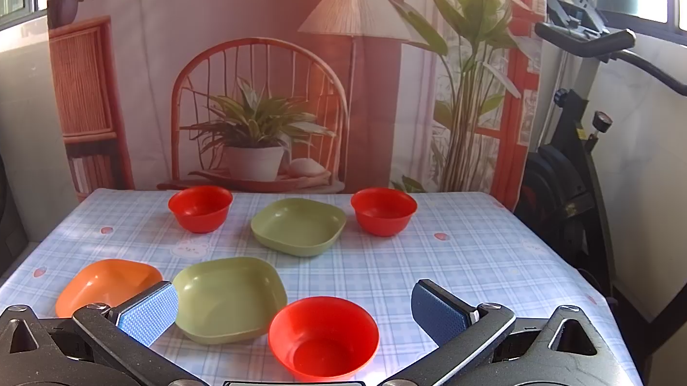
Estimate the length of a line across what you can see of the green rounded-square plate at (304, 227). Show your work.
Actual size ≈ 14.9 cm
Edges: (254, 216), (338, 236)
Size in the image = √((338 − 254)² + (236 − 216)²) = 86 px
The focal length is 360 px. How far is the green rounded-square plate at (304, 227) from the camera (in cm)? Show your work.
Depth = focal length × actual size ÷ size in the image = 360 × 14.9 ÷ 86 = 62.4 cm
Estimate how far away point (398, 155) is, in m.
0.86
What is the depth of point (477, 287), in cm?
48.8
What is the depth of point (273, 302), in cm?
46.4
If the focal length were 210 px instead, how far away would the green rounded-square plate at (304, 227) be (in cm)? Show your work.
Depth = focal length × actual size ÷ size in the image = 210 × 14.9 ÷ 86 = 36.4 cm
